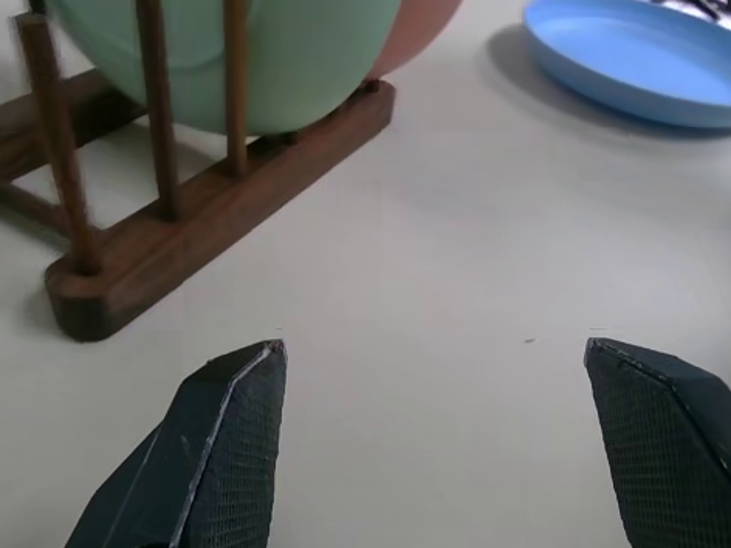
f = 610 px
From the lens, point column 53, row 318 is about 0.206 meters away.
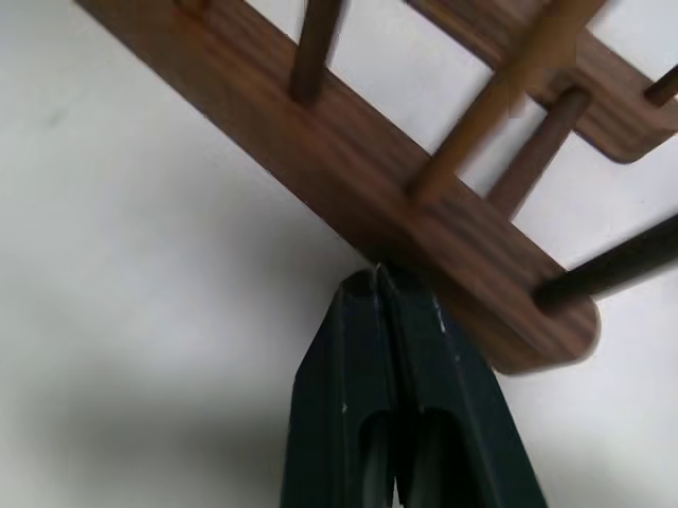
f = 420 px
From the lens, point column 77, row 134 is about 0.107 meters away.
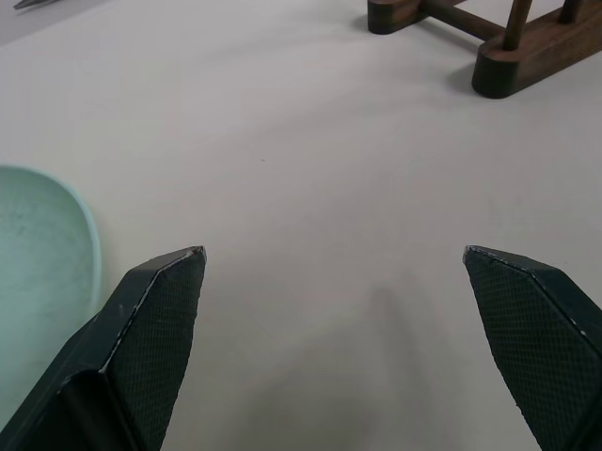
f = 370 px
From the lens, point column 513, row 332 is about 0.079 meters away.
